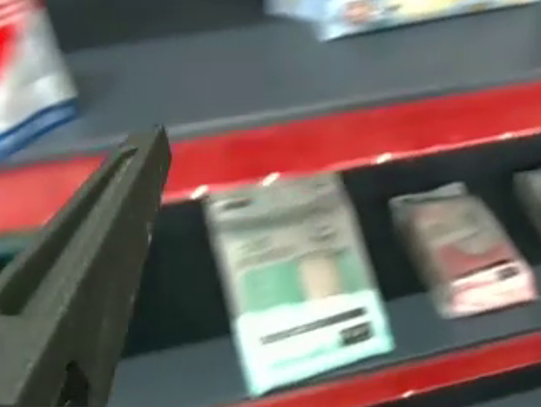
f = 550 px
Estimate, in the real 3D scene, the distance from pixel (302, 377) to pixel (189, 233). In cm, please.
29.8 centimeters

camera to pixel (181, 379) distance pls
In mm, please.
741 millimeters

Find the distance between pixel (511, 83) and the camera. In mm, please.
381 millimeters

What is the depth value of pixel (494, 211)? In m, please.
0.855 meters

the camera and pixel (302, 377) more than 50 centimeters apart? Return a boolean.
true

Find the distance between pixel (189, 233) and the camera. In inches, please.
34.3 inches

